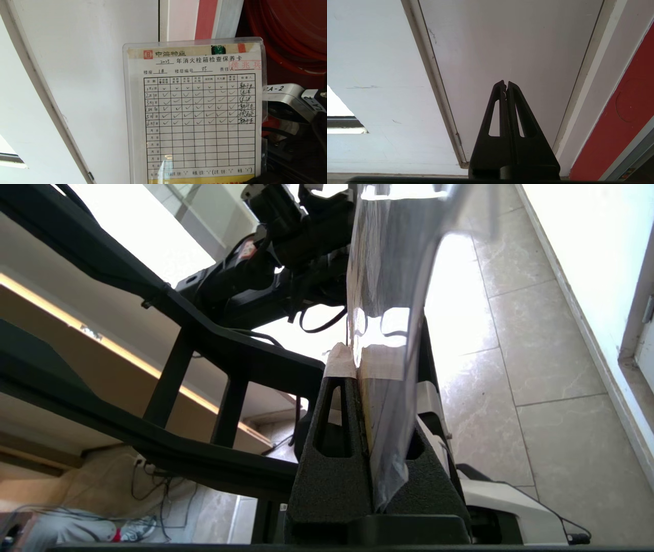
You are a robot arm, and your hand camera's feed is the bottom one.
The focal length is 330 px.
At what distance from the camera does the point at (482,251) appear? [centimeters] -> 189.9 cm.
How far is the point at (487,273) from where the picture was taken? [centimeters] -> 178.4 cm.
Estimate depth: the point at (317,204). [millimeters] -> 382 mm.
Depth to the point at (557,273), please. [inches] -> 59.2 in.
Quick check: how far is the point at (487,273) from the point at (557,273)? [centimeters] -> 34.7 cm.
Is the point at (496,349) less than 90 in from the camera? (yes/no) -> Yes.
